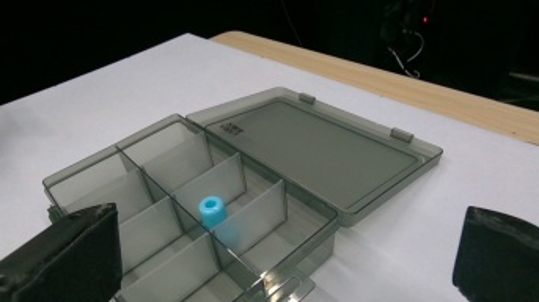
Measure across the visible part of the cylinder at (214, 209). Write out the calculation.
Real span ≈ 1.8 cm
Edges: (201, 216), (225, 204)
Apparent span = √((225 - 201)² + (216 - 204)²) = 27 px
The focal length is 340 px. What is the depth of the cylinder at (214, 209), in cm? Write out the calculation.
Distance from the camera = focal length · real span / apparent span = 340 · 1.8 / 27 = 22.7 cm
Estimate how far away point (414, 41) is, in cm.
152.2
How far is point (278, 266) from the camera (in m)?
0.187
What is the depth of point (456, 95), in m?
0.404
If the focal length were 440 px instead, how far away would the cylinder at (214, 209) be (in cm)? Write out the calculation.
Distance from the camera = focal length · real span / apparent span = 440 · 1.8 / 27 = 29.3 cm
